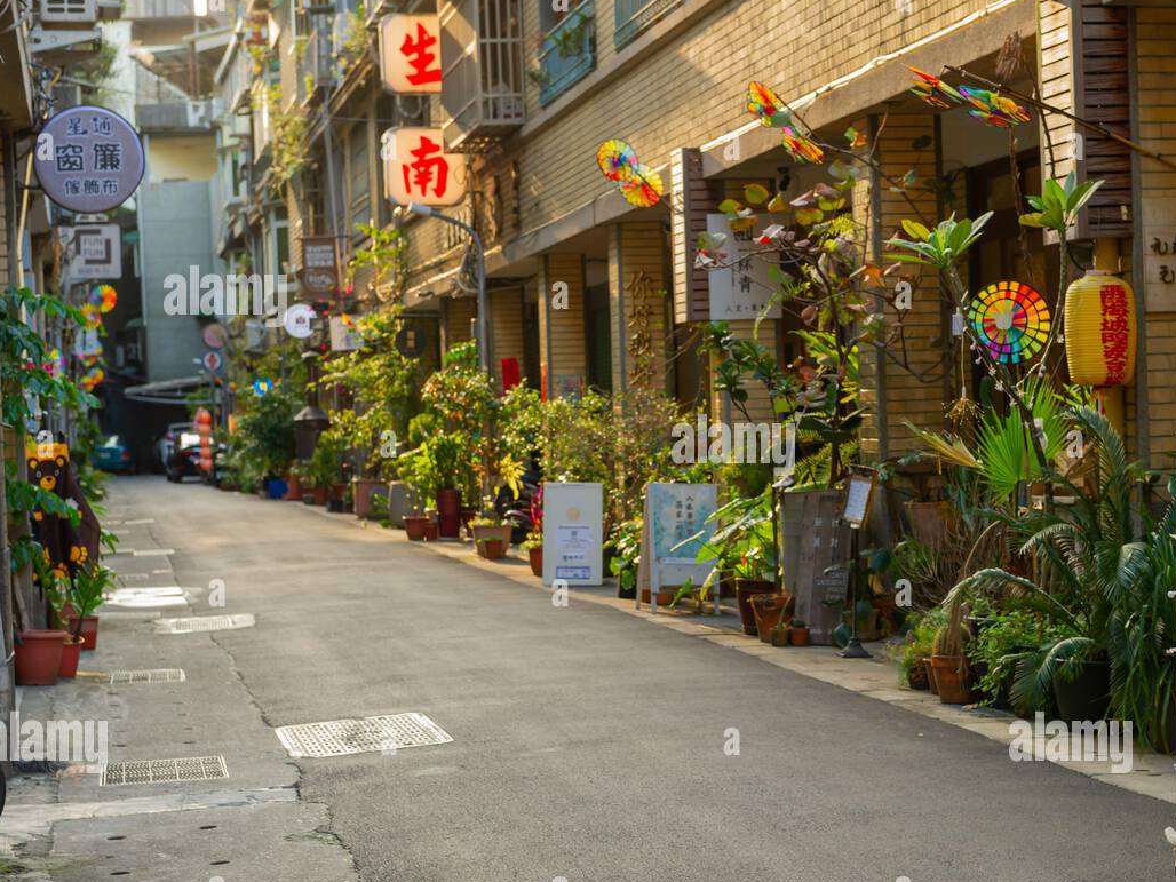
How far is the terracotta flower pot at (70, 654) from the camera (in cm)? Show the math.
Endpoints: (74, 635), (66, 679)
Real span ≈ 33.4 cm
Apparent span = √((74 - 66)² + (679 - 635)²) = 45 px
Focal length ≈ 1900 px
Depth = focal length × real span / apparent span = 1900 × 33.4 / 45 = 1410.2 cm
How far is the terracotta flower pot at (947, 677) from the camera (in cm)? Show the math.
Endpoints: (950, 654), (950, 705)
Real span ≈ 30.5 cm
Apparent span = 705 - 654 = 51 px
Depth = focal length × real span / apparent span = 1900 × 30.5 / 51 = 1136.3 cm
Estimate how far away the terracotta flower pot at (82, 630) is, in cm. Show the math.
Endpoints: (67, 603), (94, 649)
Real span ≈ 44.3 cm
Apparent span = √((94 - 67)² + (649 - 603)²) = 53 px
Depth = focal length × real span / apparent span = 1900 × 44.3 / 53 = 1588.1 cm
